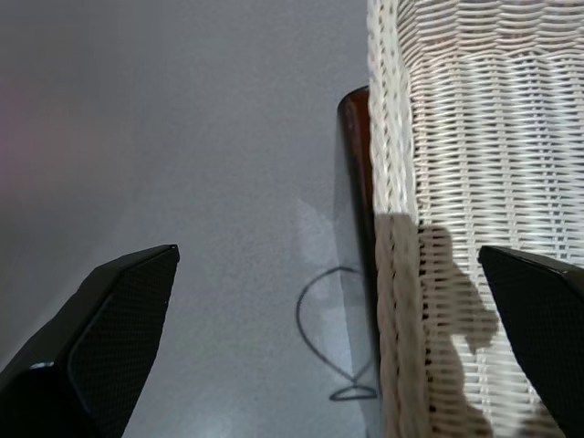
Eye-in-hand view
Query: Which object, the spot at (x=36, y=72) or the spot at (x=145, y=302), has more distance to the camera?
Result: The spot at (x=36, y=72)
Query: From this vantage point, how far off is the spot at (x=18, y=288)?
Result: Around 0.806 metres
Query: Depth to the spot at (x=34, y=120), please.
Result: Around 0.909 metres
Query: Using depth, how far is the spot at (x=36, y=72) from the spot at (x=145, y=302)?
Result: Around 1.150 metres
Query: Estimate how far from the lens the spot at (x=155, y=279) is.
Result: Around 0.095 metres
